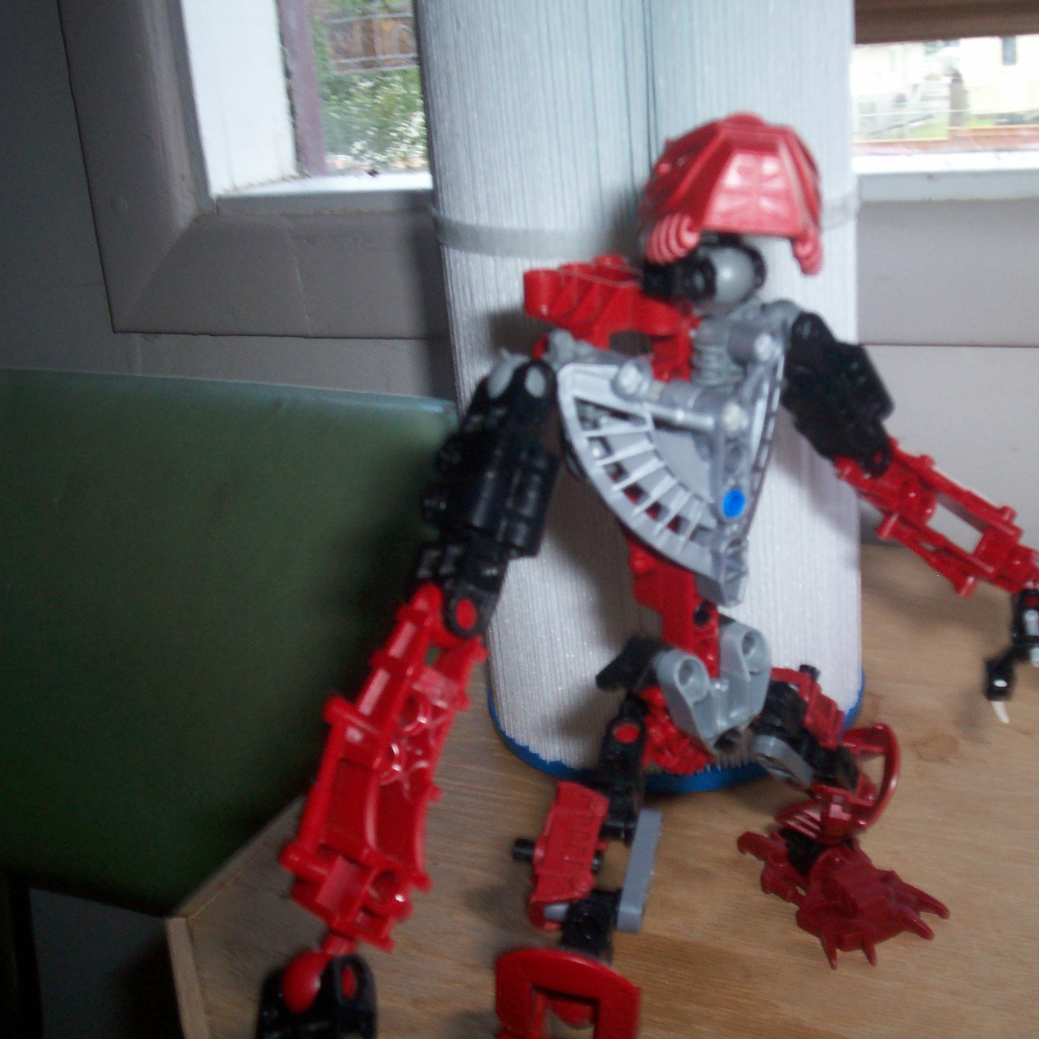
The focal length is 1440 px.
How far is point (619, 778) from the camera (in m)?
0.338
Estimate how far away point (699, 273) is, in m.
0.334
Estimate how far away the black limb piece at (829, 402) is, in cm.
38.0
